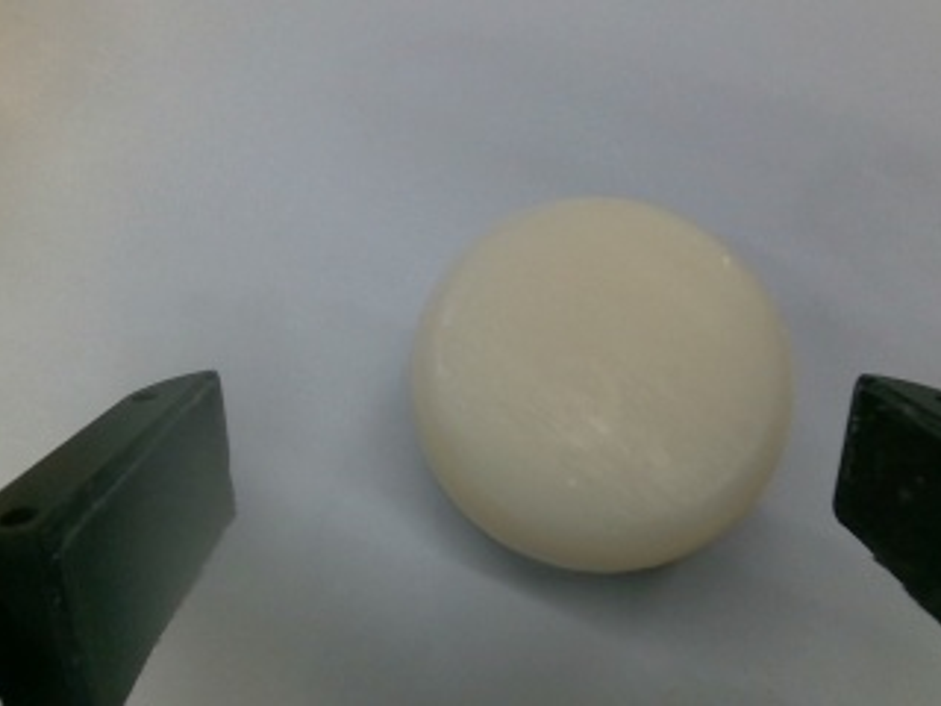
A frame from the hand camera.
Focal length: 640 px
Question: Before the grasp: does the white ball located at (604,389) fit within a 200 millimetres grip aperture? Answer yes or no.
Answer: Yes

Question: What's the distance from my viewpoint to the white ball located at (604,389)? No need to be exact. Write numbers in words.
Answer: One hundred two millimetres

